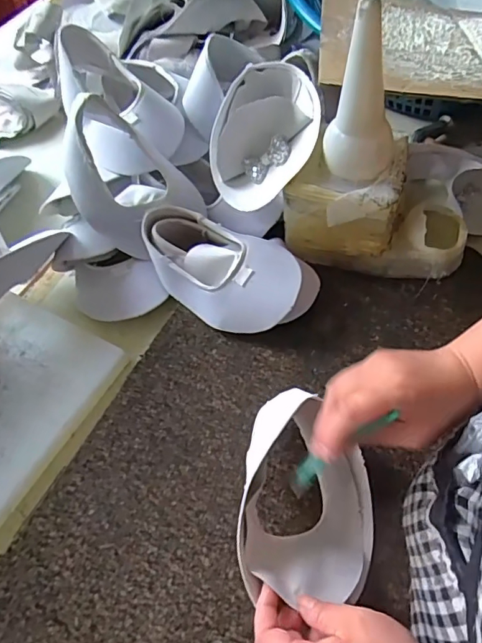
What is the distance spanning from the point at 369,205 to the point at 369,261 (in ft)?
0.281

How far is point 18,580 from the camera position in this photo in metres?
0.431

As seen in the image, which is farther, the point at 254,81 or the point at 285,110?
the point at 254,81

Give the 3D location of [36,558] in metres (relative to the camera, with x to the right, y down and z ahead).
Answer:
(-0.175, 0.206, 0.439)

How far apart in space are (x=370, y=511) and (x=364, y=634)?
125mm

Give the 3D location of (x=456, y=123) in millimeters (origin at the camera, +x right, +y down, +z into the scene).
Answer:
(315, -288, 669)

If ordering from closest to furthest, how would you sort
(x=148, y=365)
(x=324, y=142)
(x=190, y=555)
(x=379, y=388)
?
(x=379, y=388) → (x=190, y=555) → (x=324, y=142) → (x=148, y=365)

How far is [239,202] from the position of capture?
1.701 feet

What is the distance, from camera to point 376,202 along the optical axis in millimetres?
454

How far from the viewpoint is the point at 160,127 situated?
571 mm

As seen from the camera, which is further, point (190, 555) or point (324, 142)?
point (324, 142)

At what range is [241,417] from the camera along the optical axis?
0.485 meters

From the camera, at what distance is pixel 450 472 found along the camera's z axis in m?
0.326

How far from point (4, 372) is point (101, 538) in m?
0.203

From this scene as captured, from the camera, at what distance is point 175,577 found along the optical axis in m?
0.418

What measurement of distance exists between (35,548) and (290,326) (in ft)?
1.037

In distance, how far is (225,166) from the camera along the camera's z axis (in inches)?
21.09

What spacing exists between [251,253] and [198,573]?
0.306 meters

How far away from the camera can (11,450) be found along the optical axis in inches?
19.22

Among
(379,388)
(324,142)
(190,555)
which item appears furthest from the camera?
(324,142)

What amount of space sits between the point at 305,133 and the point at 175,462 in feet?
1.169

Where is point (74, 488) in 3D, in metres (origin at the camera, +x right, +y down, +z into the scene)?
(-0.152, 0.155, 0.466)
